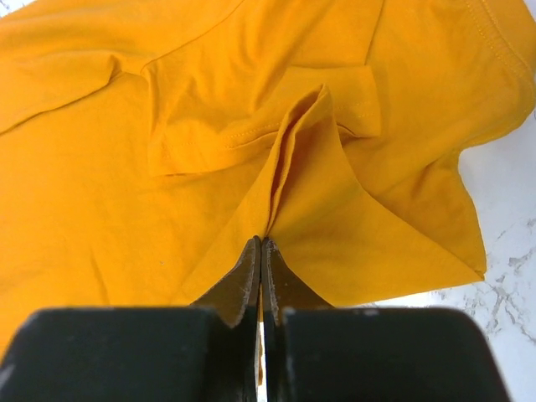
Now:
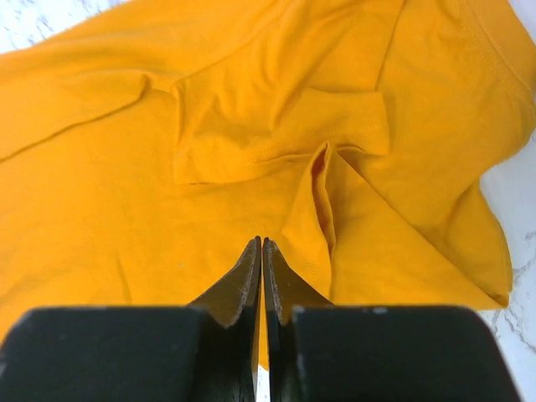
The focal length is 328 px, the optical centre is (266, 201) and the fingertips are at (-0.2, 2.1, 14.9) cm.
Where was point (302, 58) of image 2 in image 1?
[285, 33]
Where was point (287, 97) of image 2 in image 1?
[269, 76]
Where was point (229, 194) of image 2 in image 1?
[208, 185]
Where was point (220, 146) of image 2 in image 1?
[196, 133]
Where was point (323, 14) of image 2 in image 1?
out of view
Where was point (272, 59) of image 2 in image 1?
[252, 35]
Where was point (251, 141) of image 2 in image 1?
[229, 125]
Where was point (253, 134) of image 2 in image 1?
[232, 119]
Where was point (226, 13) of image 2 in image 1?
out of view
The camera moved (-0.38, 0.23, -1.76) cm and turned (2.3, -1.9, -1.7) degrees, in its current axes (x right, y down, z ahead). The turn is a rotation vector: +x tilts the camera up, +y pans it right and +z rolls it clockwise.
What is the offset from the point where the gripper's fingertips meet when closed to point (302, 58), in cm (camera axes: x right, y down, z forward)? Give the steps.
Match in image 1: (285, 33)
Lens distortion: small
With the camera's turn undone = (285, 33) rotated by (-2.3, 1.9, 1.7) degrees = (300, 50)
Shift in y = 50 - 58 = -8 px, too small to triangulate
Depth by eye: about 23.3 cm
Right of the camera = (x - centre x) * depth / focal length = (302 - 266) * 23.3 / 328 = 2.6 cm
Down from the camera = (y - centre y) * depth / focal length = (58 - 201) * 23.3 / 328 = -10.2 cm
Offset = (right, down, depth) - fingertips = (2.6, -10.2, 23.3) - (-0.2, 2.1, 14.9) = (2.8, -12.3, 8.4) cm
Would closing now pinch that exact spot? no
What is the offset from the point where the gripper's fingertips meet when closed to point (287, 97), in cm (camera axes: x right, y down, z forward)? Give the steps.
Match in image 1: (269, 76)
Lens distortion: small
With the camera's turn undone = (269, 76) rotated by (-2.3, 1.9, 1.7) degrees = (283, 91)
Shift in y = 91 - 97 = -6 px, too small to triangulate
Depth by eye: about 23.8 cm
Right of the camera = (x - centre x) * depth / focal length = (287 - 266) * 23.8 / 328 = 1.5 cm
Down from the camera = (y - centre y) * depth / focal length = (97 - 201) * 23.8 / 328 = -7.5 cm
Offset = (right, down, depth) - fingertips = (1.5, -7.5, 23.8) - (-0.2, 2.1, 14.9) = (1.7, -9.6, 8.9) cm
Would closing now pinch that exact spot? no
